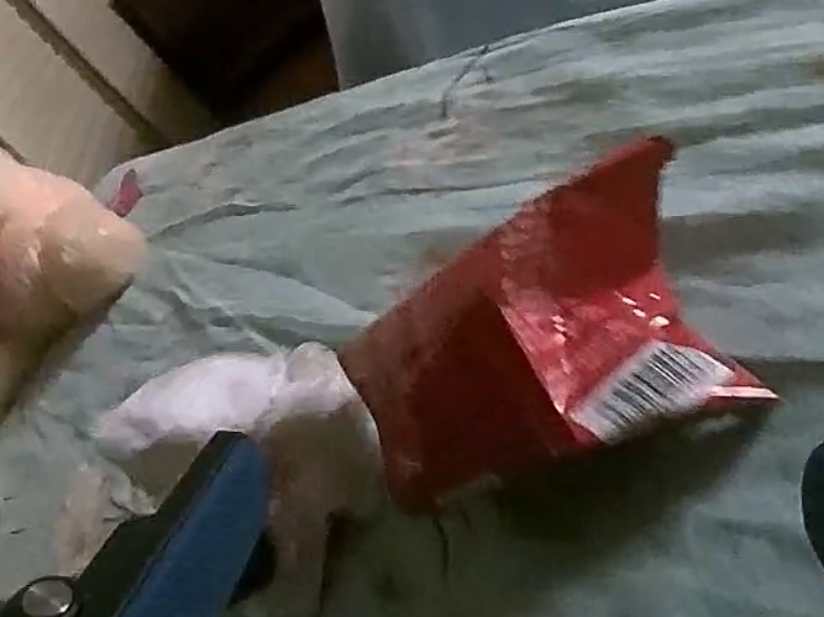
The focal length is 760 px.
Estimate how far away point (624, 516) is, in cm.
13.8
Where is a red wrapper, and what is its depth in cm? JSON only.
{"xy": [545, 347], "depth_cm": 13.1}
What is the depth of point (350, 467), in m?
0.16
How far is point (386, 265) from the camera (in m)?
0.23
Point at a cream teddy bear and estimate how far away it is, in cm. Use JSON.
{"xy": [3, 252], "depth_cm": 33.5}
